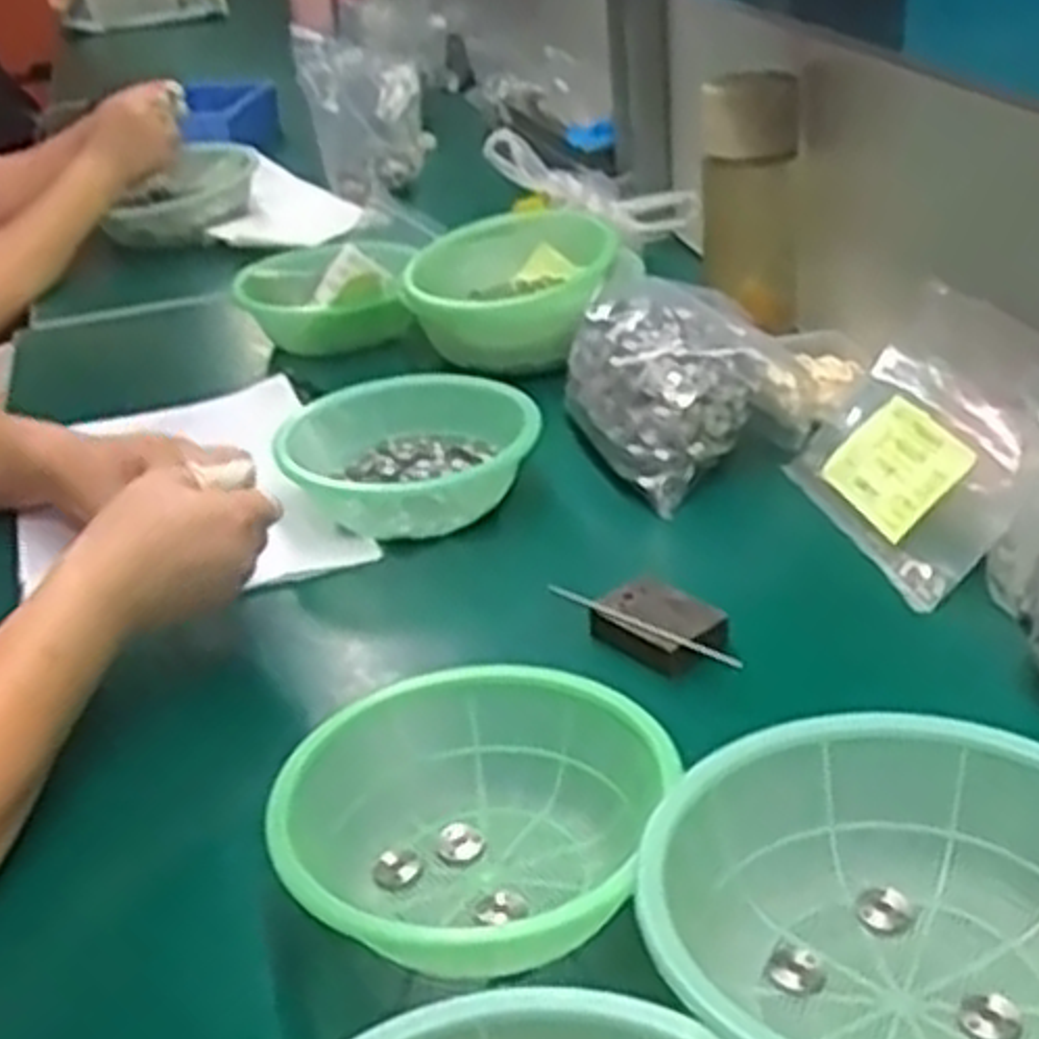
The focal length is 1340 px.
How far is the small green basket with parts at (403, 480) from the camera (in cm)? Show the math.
Opposite edges: (273, 452), (541, 432)
Real size ≈ 17.4 cm
Apparent size = sqrt((541 - 273)^2 + (452 - 432)^2) = 269 px
Depth = focal length * real size / apparent size = 1340 * 17.4 / 269 = 86.7 cm
